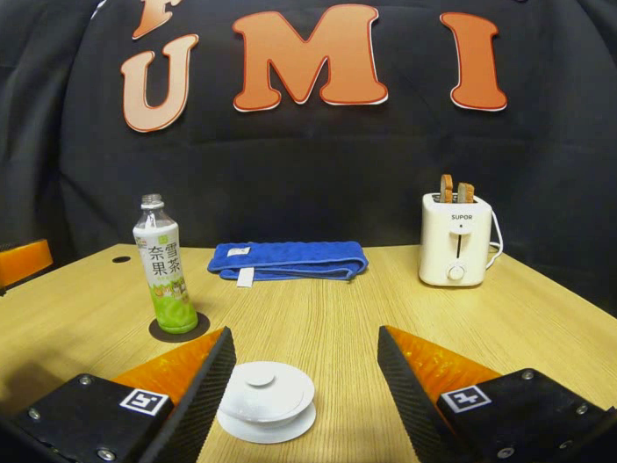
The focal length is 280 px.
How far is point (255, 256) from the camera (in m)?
0.627
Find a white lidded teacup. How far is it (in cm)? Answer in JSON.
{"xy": [266, 399], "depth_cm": 17.0}
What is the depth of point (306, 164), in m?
0.681
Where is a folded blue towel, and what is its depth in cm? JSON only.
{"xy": [287, 257], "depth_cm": 59.2}
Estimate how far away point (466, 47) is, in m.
0.503
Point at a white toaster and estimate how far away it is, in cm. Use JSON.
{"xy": [455, 240], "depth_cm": 42.5}
